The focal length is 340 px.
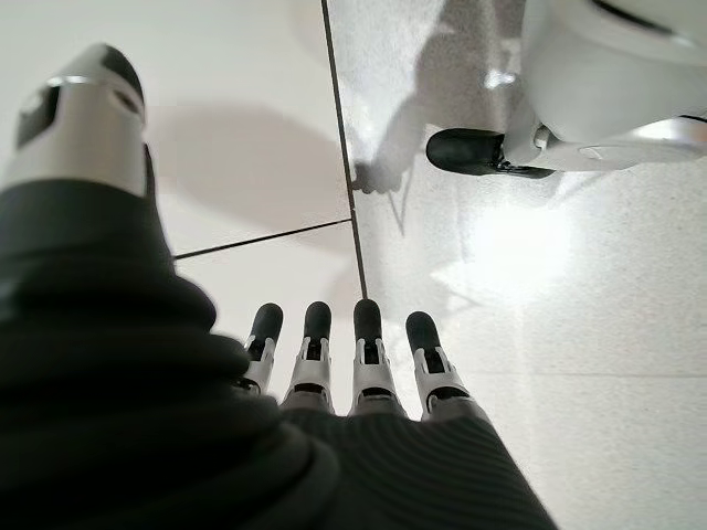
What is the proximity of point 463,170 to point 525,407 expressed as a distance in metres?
0.39

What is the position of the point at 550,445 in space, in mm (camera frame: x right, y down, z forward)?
(352, 321, 570)

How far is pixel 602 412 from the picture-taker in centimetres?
54.4

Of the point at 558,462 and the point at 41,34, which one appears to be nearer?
the point at 41,34

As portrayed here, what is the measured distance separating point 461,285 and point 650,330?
25.7 cm

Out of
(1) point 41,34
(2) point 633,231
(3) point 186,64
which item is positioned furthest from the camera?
(2) point 633,231

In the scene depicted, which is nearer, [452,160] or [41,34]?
[41,34]

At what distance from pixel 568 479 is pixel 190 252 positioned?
0.69 meters

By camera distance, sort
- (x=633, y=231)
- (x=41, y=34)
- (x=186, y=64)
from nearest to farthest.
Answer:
(x=41, y=34)
(x=186, y=64)
(x=633, y=231)

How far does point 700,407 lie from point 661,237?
0.827ft

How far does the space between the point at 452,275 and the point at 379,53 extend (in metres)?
0.38

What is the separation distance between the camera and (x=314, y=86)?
44.5 cm

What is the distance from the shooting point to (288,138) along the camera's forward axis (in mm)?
367

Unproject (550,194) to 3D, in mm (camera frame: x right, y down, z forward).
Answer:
(331, -74, 532)

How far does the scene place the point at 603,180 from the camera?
0.51 metres

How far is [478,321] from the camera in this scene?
582 millimetres

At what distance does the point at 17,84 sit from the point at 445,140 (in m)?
0.50

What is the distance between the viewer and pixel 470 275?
0.58 m

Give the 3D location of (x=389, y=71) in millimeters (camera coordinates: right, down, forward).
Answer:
(94, -274, 558)

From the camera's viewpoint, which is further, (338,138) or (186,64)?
(338,138)

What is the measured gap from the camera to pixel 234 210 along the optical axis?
0.888ft

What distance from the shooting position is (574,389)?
551 millimetres

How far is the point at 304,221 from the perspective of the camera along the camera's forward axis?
385 millimetres
